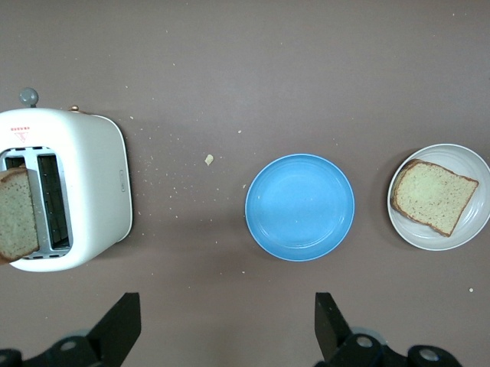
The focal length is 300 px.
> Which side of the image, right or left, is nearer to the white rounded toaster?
left
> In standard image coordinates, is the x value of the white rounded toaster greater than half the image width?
no
